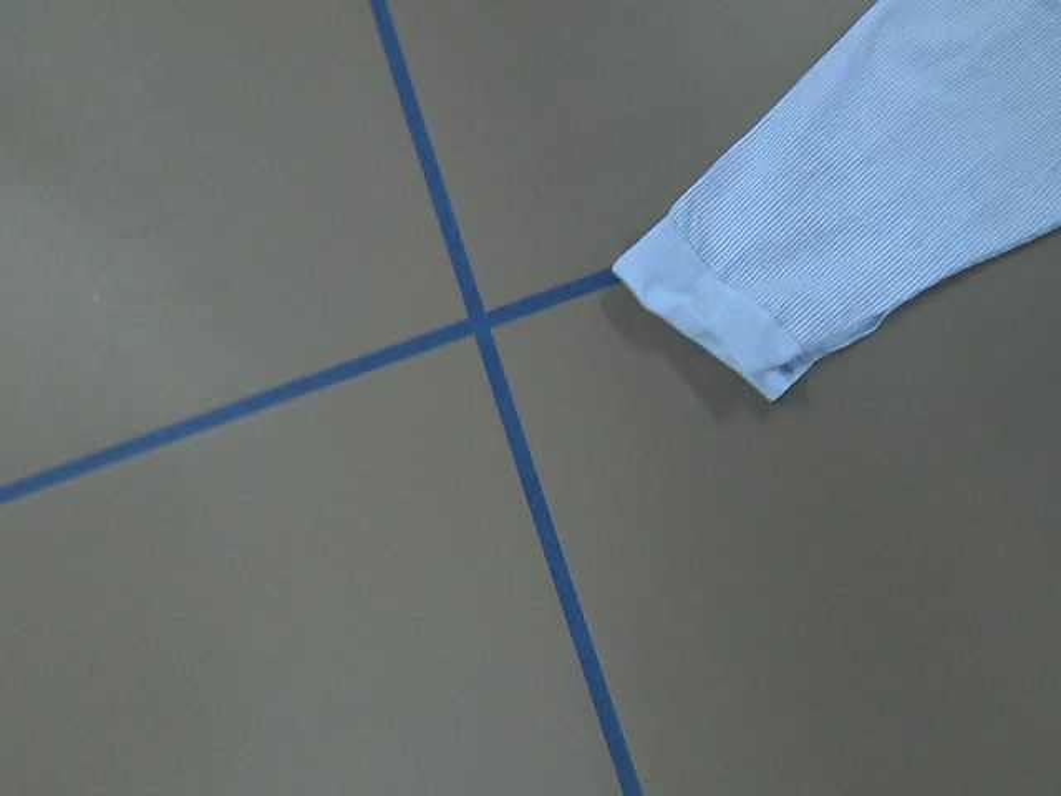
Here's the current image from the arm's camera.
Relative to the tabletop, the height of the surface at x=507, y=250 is 0.0 cm.
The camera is 43.5 cm above the tabletop.
